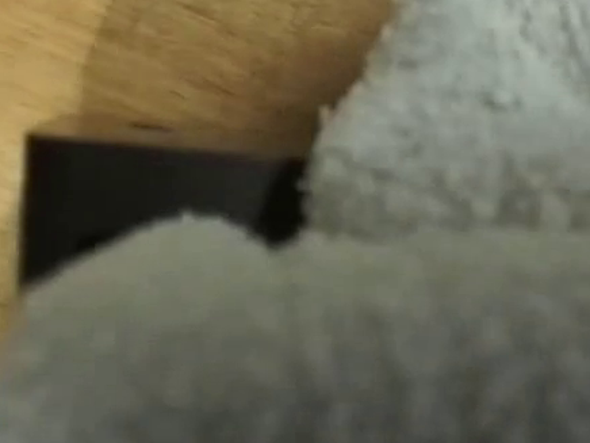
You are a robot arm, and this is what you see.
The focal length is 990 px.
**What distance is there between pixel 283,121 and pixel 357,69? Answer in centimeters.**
2.4 centimeters

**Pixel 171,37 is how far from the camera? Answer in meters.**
0.264 meters

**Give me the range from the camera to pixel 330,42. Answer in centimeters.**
26.9 centimeters

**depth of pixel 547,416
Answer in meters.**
0.095 meters

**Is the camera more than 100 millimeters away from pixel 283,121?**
yes

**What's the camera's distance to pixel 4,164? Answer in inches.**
10.5 inches

